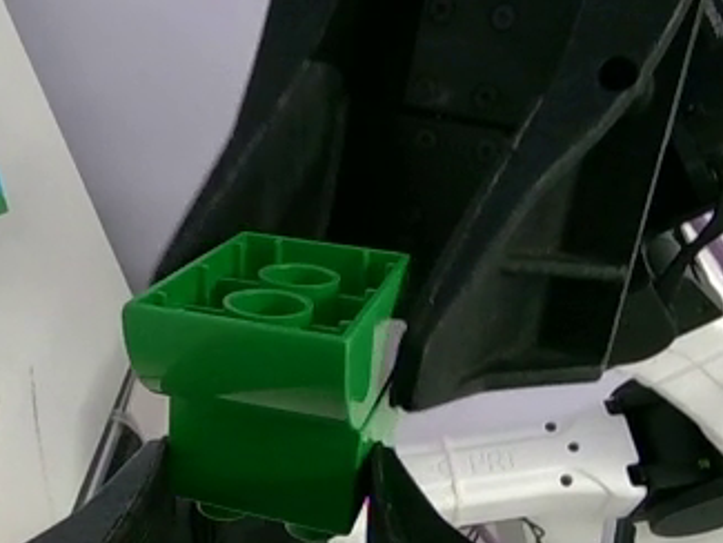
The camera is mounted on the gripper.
Between pixel <81, 99> and pixel <259, 18>, how far is it?
(A) 74.7 centimeters (B) 44.6 centimeters (C) 26.7 centimeters (D) 15.9 centimeters
-> D
Depth to pixel <408, 383>, please.
(A) 28.0 centimeters (B) 57.2 centimeters (C) 13.7 centimeters (D) 116.7 centimeters
-> C
If you stretched a string from pixel <408, 383> straight to pixel <535, 363>, how long would it be?
(A) 2.4 centimeters (B) 5.0 centimeters (C) 10.3 centimeters
-> B
Is pixel <421, 63> located more distant from the camera compared to pixel <535, 363>?
(A) Yes (B) No
-> A
How long would a straight line from pixel <141, 390> to pixel <472, 446> be?
(A) 46.4 centimeters (B) 18.2 centimeters (C) 29.0 centimeters (D) 74.1 centimeters
-> C
Find the depth of pixel <141, 390>.
(A) 34.9 centimeters (B) 68.4 centimeters
-> B
